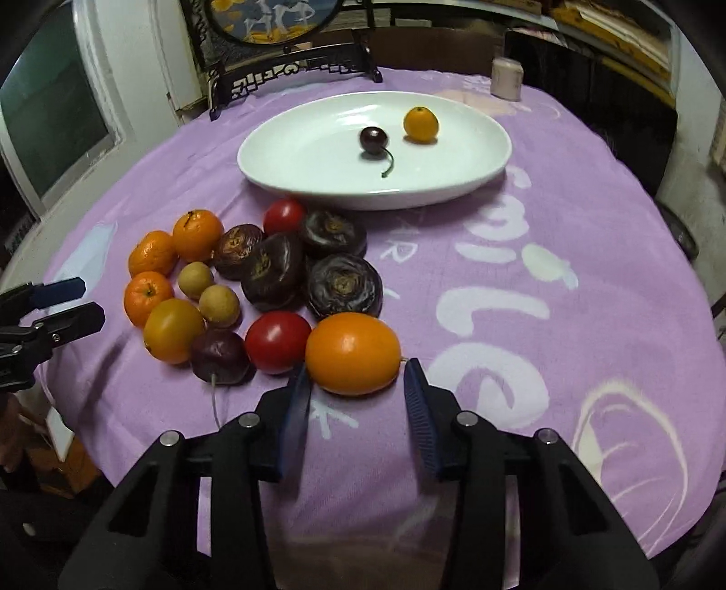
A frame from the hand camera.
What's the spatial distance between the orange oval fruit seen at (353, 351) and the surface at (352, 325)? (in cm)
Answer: Roughly 1.1 cm in a straight line.
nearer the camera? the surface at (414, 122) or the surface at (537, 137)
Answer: I'd say the surface at (414, 122).
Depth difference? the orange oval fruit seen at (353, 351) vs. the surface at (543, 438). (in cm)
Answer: By about 4.2 cm.
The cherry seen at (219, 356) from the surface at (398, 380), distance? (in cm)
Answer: I'd say 8.3 cm.
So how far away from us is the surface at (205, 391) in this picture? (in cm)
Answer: About 12.5 cm from the camera.
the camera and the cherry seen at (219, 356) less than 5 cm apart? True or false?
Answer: false
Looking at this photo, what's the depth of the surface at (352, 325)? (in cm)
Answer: Looks like 11.1 cm.
